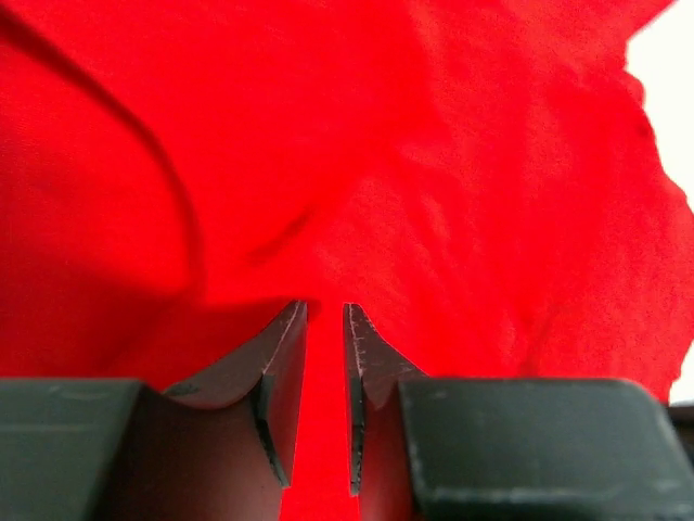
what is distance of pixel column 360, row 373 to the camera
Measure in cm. approximately 9.5 centimetres
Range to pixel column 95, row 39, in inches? approximately 4.4 inches
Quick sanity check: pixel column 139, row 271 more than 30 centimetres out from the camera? no
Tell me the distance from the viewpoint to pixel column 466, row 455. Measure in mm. approximately 38 millimetres
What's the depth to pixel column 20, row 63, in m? approximately 0.105 metres
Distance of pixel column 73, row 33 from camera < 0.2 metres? yes
